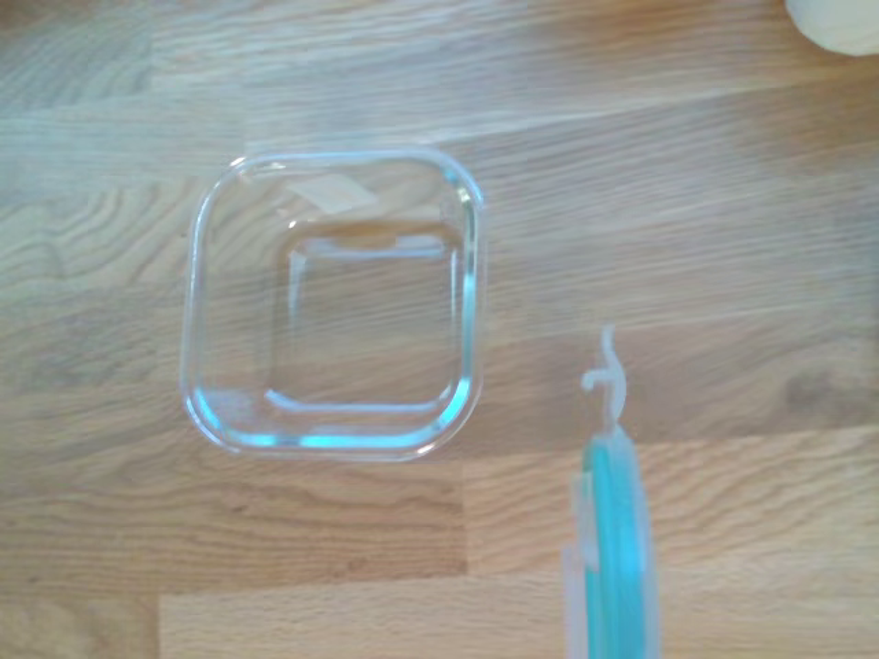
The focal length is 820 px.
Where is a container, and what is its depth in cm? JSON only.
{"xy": [337, 301], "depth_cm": 40.1}
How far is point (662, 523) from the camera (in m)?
0.358
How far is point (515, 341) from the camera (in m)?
0.383
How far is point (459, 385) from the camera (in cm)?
36.8
